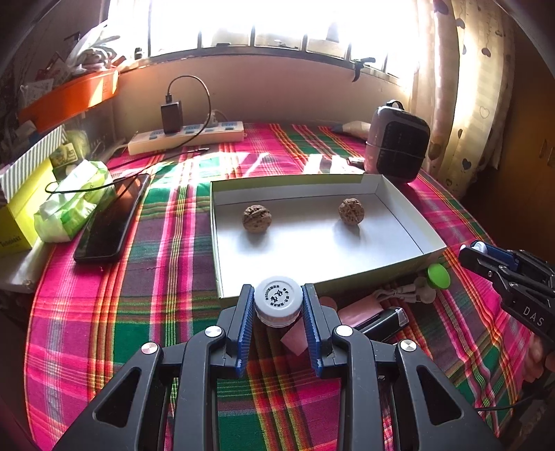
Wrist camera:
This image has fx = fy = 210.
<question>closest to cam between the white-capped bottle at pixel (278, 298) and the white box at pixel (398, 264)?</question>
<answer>the white-capped bottle</answer>
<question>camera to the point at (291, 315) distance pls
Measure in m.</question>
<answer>about 0.106 meters</answer>
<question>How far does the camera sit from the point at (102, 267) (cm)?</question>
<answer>about 16.9 centimeters</answer>
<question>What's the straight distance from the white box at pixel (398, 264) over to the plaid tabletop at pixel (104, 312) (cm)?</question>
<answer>about 27.0 centimeters</answer>
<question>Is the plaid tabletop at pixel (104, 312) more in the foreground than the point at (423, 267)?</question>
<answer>yes</answer>
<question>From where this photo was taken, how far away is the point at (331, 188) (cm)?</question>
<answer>about 27.5 centimeters</answer>
